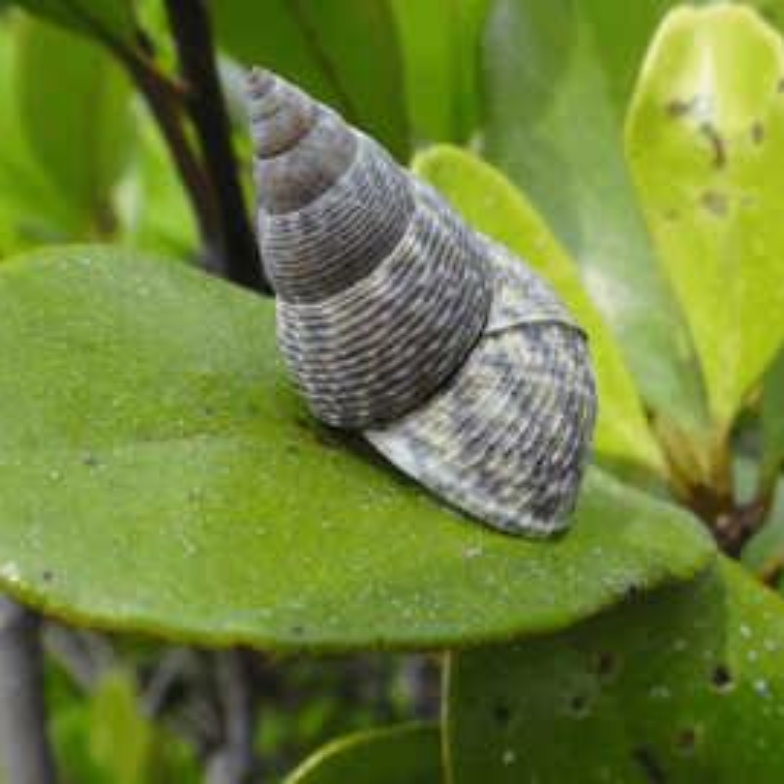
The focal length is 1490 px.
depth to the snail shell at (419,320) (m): 0.072
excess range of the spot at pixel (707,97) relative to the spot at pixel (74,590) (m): 0.034
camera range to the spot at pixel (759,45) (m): 0.088
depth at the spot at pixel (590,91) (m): 0.093
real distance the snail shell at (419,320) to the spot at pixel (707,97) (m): 0.025
